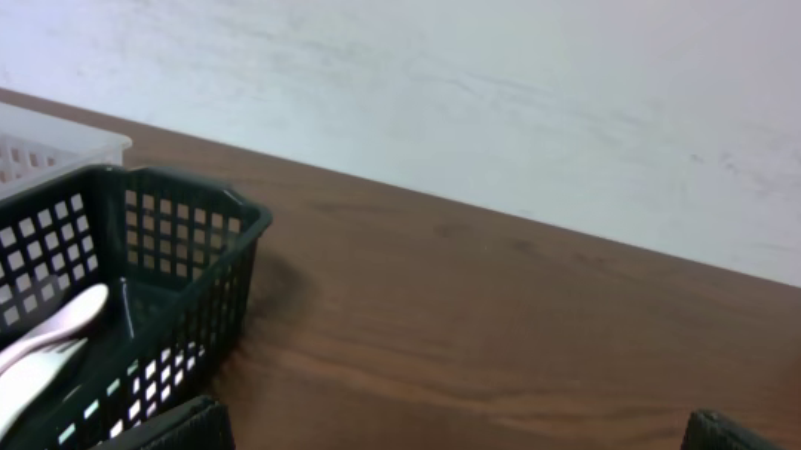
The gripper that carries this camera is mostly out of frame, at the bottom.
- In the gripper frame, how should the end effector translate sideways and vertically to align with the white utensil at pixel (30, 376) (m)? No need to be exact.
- 0.23 m left; 0.09 m down
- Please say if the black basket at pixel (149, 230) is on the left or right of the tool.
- Left
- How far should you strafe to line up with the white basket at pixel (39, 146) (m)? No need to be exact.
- 0.30 m left
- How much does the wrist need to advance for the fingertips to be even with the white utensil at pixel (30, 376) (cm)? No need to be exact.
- ~14 cm
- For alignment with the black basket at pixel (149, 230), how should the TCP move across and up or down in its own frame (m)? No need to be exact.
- 0.21 m left; 0.04 m down
